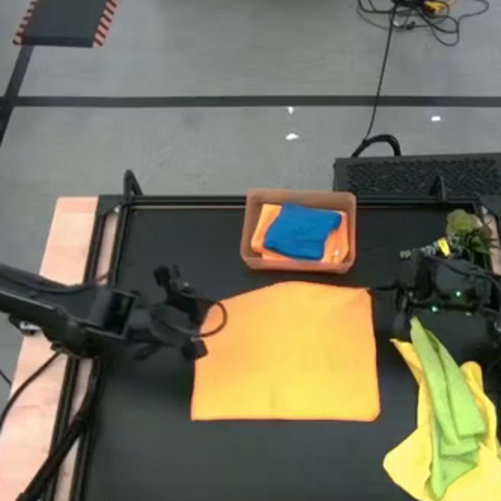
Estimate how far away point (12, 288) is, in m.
0.70
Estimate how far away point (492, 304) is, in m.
0.82
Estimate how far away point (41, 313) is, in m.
0.86
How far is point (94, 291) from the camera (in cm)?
74.0
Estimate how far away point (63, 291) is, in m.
0.73
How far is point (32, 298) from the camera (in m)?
0.71
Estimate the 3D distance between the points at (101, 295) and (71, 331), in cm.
20.7
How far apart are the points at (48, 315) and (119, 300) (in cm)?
20.7
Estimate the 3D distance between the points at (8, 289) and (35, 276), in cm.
4.0
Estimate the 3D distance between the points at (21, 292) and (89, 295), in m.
0.09
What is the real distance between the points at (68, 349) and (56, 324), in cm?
5.7
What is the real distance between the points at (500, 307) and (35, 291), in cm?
74.3
